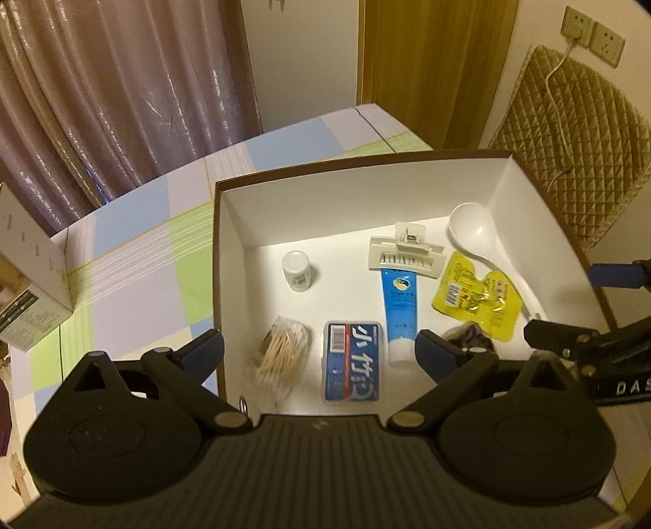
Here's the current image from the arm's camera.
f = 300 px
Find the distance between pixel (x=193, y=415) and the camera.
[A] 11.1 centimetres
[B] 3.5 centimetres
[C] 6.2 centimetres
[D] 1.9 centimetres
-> C
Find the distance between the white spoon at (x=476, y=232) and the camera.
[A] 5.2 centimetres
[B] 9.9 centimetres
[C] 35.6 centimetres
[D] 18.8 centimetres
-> C
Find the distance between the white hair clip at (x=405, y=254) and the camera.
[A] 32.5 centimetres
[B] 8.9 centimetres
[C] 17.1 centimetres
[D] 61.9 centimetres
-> A
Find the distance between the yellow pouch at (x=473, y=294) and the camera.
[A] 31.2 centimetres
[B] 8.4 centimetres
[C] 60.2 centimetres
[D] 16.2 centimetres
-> A
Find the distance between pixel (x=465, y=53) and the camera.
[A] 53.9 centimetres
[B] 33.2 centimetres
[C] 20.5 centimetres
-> A
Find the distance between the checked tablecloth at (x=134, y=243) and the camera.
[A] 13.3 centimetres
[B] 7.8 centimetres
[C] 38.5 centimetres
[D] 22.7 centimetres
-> C
